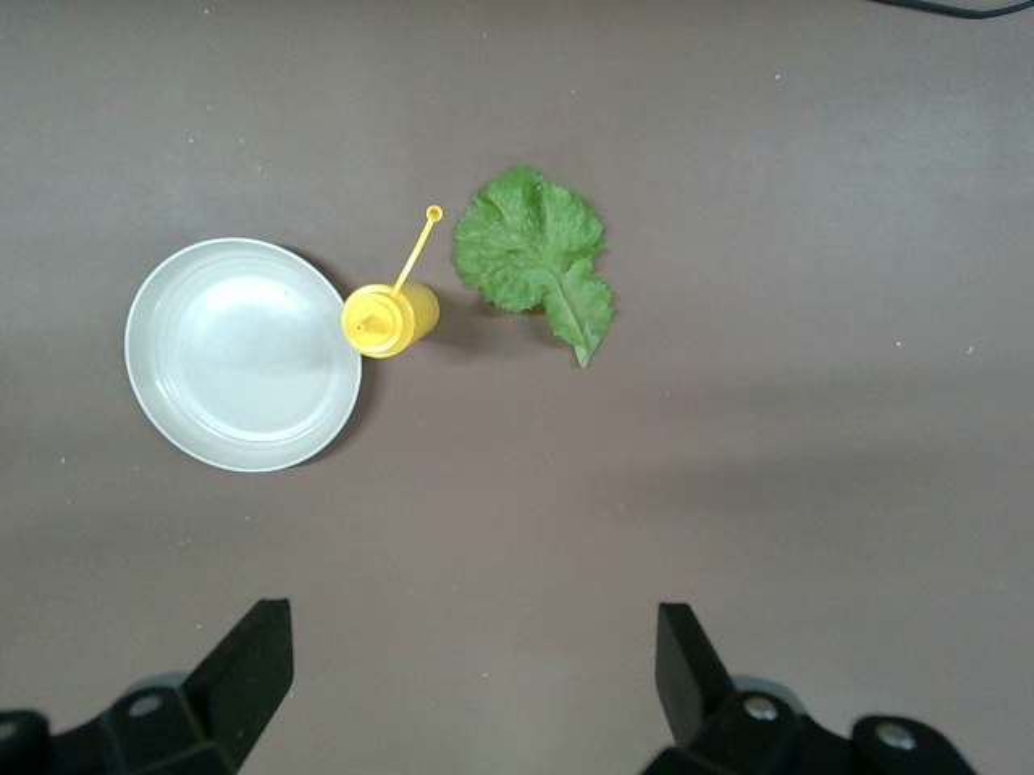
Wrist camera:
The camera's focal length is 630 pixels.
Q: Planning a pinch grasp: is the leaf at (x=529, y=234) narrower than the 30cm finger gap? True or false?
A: True
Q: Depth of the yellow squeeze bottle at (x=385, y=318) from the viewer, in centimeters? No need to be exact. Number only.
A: 39
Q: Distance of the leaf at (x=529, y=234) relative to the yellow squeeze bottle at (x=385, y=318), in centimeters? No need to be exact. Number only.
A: 17
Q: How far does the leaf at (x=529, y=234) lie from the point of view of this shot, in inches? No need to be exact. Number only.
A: 20
